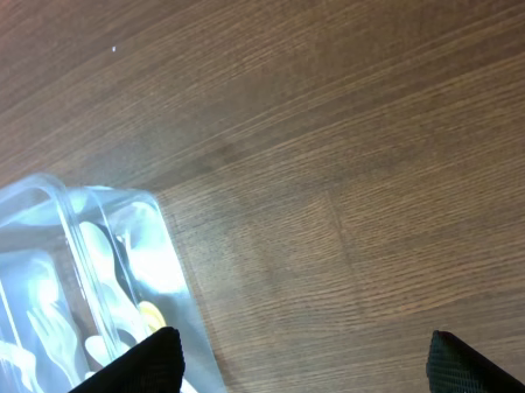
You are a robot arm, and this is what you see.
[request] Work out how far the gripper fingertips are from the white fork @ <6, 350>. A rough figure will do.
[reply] The Euclidean distance from the gripper fingertips to the white fork @ <6, 350> is 17 inches.
